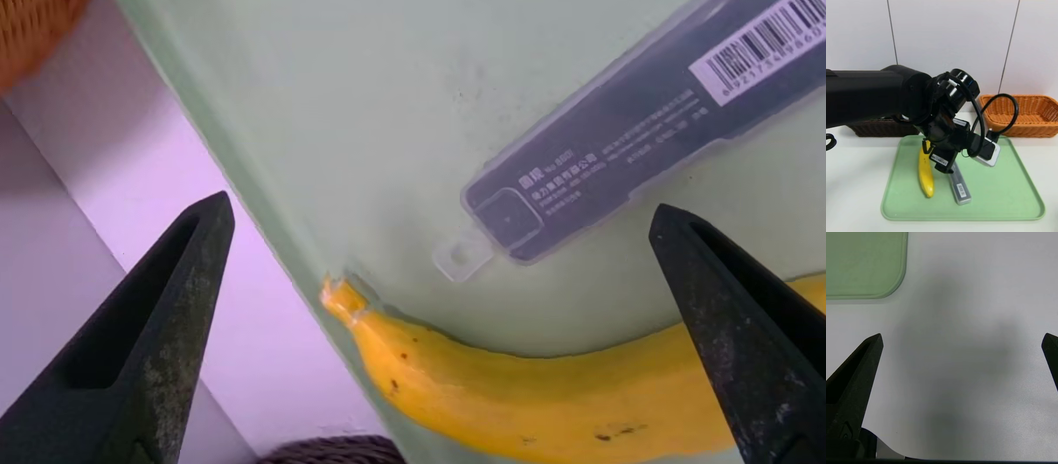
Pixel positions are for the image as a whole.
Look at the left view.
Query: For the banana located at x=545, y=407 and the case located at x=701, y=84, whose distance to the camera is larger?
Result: the banana
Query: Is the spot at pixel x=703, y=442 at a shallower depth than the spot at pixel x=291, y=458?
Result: yes
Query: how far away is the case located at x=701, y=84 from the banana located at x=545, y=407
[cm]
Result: Looks like 11.5 centimetres.
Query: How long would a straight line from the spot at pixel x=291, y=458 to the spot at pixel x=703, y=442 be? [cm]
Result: Around 24.0 centimetres.
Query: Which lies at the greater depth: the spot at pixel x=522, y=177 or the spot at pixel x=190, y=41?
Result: The spot at pixel x=190, y=41 sits farther back.
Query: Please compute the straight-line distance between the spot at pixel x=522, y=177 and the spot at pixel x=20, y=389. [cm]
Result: approx 30.4 centimetres
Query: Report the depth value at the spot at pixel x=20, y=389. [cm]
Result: Depth: 30.7 centimetres.
